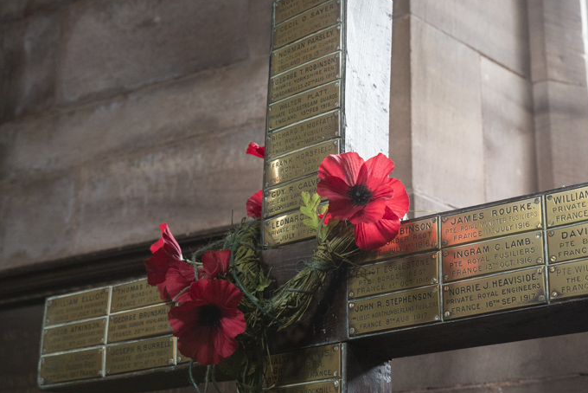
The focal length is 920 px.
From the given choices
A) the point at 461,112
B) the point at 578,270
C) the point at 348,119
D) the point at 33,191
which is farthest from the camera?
the point at 33,191

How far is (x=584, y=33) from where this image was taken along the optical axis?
372 cm

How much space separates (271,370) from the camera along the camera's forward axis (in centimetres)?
200

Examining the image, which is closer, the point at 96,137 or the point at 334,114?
the point at 334,114

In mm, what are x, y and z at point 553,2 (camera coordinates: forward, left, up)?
(3750, -1059, 791)

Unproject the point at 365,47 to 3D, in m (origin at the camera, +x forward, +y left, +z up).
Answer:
(2.18, -0.17, 0.35)

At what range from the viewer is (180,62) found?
3743 mm

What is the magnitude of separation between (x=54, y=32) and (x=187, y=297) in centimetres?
258

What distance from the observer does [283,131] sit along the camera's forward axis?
7.16ft

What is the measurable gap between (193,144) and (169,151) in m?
0.12

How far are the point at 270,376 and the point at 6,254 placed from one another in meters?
2.21

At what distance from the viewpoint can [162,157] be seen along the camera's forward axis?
3603mm

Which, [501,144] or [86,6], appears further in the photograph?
[86,6]

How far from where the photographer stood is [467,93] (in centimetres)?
333

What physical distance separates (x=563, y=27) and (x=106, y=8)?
194 centimetres

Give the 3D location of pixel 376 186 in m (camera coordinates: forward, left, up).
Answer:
(1.89, -0.17, 0.02)

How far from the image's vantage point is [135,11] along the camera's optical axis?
13.1ft

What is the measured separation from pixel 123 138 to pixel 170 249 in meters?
1.72

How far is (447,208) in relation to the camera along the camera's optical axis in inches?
120

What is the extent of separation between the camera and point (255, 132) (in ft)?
11.1

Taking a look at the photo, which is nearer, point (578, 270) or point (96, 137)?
point (578, 270)

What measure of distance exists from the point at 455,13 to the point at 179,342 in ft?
6.51

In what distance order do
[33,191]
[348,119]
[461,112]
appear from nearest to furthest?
[348,119] < [461,112] < [33,191]
